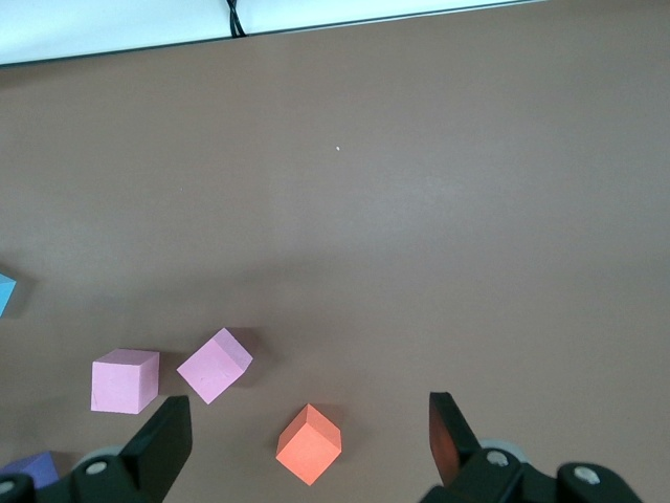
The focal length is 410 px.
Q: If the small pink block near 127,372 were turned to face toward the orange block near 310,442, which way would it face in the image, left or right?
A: right
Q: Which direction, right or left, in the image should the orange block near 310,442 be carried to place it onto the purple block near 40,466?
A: left
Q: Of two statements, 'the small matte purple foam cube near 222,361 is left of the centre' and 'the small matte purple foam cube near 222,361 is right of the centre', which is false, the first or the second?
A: the second
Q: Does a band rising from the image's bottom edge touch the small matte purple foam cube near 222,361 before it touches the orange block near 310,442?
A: no
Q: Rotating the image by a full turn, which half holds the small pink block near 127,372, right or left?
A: left
